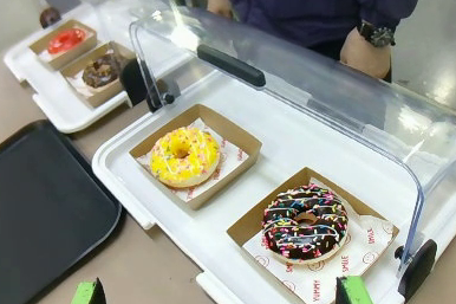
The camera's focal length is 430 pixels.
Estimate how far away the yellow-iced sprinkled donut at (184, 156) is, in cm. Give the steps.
True span ≈ 9.4 cm
Edge pixels: (150, 157), (219, 157)
Span in pixels = 219 − 150 = 69 px
Distance = focal length × true span / span in pixels = 430 × 9.4 / 69 = 58.6 cm
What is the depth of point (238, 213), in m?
0.513
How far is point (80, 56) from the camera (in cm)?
85.3
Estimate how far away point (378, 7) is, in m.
0.645
